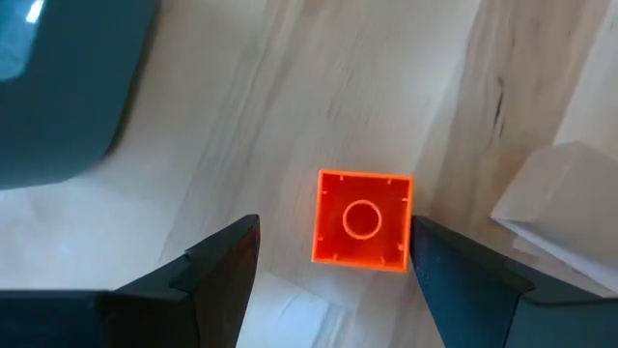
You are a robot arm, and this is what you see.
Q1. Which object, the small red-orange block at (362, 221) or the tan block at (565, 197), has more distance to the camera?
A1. The small red-orange block.

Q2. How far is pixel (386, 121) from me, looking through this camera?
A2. 13 cm.

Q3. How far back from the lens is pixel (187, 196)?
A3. 14 cm.

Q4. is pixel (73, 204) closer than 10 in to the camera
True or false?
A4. True.

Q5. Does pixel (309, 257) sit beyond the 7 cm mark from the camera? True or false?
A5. True.

